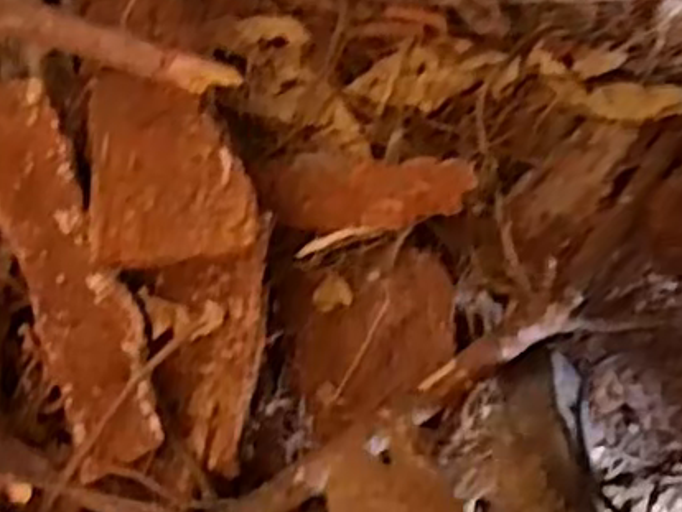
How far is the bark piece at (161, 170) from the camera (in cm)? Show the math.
Opposite edges: (143, 81), (143, 271)
True size ~ 12.0 cm
Size in the image = 271 - 81 = 190 px
Focal length ~ 980 px
Distance = focal length * true size / size in the image = 980 * 12.0 / 190 = 61.9 cm
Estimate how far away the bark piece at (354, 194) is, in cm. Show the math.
Opposite edges: (258, 186), (476, 186)
True size ~ 14.1 cm
Size in the image = 476 - 258 = 218 px
Distance = focal length * true size / size in the image = 980 * 14.1 / 218 = 63.4 cm
